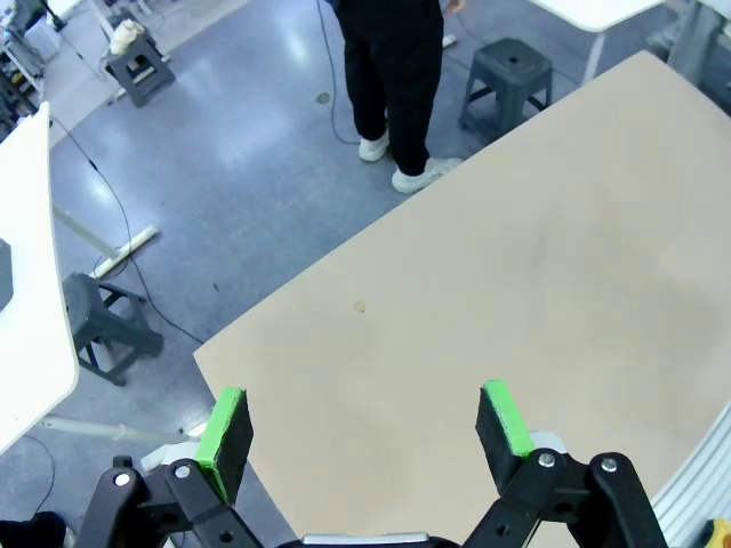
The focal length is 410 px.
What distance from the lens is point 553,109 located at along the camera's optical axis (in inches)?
27.36

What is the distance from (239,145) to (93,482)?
71.04 inches

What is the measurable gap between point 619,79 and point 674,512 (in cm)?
88.0

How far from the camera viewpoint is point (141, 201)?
1.99m

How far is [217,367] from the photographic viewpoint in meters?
0.60

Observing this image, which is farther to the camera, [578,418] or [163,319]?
[163,319]

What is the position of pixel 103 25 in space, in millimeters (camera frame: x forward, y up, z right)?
(2025, 1742, -1774)

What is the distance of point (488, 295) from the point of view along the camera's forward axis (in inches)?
22.73

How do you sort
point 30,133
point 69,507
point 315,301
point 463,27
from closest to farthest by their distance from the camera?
point 315,301 → point 30,133 → point 69,507 → point 463,27

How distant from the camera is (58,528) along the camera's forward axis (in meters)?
1.26

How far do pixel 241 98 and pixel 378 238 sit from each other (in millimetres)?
1946

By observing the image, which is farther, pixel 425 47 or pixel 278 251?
pixel 278 251

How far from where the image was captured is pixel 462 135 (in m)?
1.80

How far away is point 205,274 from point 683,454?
175.9 centimetres

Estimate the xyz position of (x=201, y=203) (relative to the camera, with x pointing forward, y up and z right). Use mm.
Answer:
(1888, 377, -789)

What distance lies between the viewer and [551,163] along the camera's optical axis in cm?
64.7

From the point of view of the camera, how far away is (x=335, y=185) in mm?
1789

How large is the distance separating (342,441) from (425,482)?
0.411 ft

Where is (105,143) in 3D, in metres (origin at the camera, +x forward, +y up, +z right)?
(2.287, 0.923, -1.725)

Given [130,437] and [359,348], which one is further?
[130,437]

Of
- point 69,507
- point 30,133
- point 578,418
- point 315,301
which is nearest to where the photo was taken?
point 578,418

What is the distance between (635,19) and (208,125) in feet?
9.76

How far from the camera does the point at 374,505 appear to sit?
49.2 cm
